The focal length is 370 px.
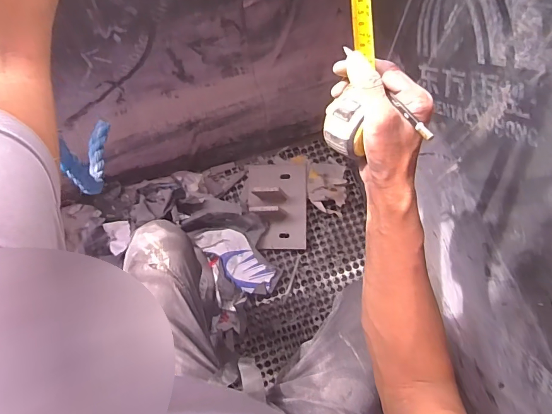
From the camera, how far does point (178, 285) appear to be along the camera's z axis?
608 mm

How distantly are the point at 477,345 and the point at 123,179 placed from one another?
996 millimetres

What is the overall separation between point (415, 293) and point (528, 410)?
18.88 inches

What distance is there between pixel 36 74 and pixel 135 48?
2.006 feet

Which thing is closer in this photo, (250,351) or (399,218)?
(399,218)

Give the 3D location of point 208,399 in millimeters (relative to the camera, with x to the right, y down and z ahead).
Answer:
(-55, 156, 302)

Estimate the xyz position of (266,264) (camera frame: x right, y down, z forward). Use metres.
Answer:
(-0.027, 0.164, 1.068)

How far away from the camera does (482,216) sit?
0.603 metres

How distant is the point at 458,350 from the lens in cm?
85.2

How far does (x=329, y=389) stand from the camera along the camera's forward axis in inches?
22.24

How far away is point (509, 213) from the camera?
21.05 inches

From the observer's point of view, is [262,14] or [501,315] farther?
[262,14]

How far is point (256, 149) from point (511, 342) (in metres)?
0.847

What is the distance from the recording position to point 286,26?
851 millimetres

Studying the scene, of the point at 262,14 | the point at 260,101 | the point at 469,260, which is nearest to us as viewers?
the point at 469,260

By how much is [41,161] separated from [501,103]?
519mm

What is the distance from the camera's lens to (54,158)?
0.228 metres

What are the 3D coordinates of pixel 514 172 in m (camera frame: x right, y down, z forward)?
(0.324, -0.047, 0.501)

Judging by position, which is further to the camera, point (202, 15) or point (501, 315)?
point (202, 15)

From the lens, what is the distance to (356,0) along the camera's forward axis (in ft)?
1.015

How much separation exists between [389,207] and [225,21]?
0.613m

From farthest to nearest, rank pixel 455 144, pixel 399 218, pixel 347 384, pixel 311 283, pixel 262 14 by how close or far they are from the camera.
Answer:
1. pixel 311 283
2. pixel 262 14
3. pixel 455 144
4. pixel 347 384
5. pixel 399 218

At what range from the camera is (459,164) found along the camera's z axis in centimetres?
62.0
